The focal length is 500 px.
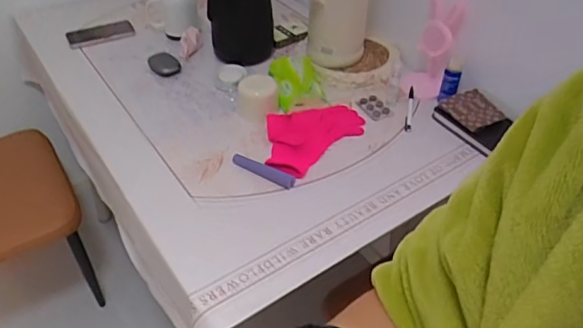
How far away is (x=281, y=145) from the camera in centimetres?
92.0

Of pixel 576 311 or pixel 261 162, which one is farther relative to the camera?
pixel 261 162

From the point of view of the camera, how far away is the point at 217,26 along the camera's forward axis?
114.2cm

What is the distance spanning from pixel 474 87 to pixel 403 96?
139mm

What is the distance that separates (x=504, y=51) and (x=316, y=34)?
0.405 m

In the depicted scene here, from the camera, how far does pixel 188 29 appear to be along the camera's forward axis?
116.6 cm

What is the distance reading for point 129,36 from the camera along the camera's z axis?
1253mm

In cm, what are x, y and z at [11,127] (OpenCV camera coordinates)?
(-87.9, -11.4, 153.7)

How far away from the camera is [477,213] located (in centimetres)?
24.7

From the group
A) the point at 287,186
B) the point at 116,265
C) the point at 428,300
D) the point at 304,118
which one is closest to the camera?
the point at 428,300

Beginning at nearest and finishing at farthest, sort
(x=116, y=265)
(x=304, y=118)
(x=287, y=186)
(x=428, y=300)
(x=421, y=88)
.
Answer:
(x=428, y=300) → (x=287, y=186) → (x=304, y=118) → (x=421, y=88) → (x=116, y=265)

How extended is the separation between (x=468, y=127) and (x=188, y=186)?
52.7 cm

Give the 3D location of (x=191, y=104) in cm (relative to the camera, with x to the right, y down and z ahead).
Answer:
(-21.3, -12.6, 105.1)

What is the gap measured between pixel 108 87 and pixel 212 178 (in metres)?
0.393

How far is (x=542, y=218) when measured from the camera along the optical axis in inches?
8.28

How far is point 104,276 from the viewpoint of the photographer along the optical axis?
66.49 inches

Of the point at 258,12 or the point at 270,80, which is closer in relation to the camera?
the point at 270,80

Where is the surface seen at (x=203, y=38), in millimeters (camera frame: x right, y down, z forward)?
(-222, -318, 1244)

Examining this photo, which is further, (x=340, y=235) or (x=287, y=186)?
(x=287, y=186)

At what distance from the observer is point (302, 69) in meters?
1.051

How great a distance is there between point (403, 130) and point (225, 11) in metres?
0.472

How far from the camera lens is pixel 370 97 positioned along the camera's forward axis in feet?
3.466

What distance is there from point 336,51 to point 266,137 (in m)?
0.296
